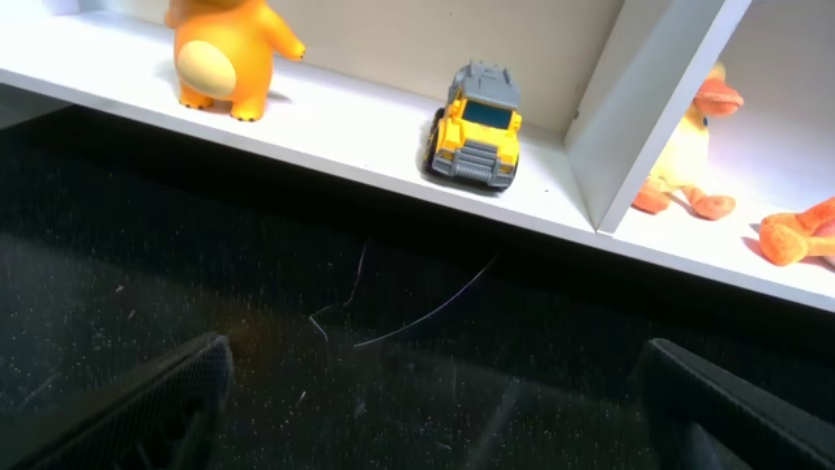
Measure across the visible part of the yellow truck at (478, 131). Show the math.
Actual size ≈ 7.9 cm
Endpoints: (466, 180), (494, 67)
Apparent size = √((494 − 466)² + (180 − 67)²) = 116 px
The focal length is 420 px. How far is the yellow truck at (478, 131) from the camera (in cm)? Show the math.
Distance from the camera = focal length × actual size / apparent size = 420 × 7.9 / 116 = 28.6 cm
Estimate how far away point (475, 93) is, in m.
0.269
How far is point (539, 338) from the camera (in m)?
0.332
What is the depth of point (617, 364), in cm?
32.7
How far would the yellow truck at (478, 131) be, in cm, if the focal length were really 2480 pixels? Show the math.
Distance from the camera = focal length × actual size / apparent size = 2480 × 7.9 / 116 = 168.9 cm
